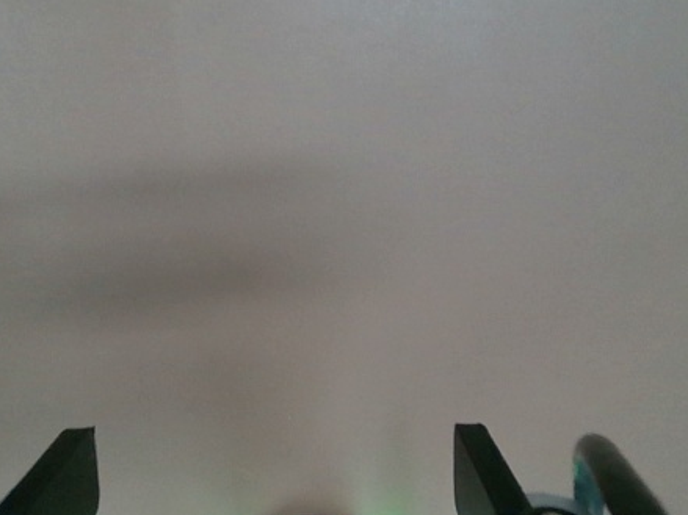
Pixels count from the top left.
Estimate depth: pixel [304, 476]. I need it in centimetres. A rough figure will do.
about 72 cm
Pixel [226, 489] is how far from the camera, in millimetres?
about 723 mm
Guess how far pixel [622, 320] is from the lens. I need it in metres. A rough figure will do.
about 0.67 m
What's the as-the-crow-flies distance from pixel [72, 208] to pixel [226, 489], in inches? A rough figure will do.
about 15 in
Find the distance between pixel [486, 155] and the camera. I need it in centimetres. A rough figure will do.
about 61 cm
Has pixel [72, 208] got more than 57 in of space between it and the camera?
no
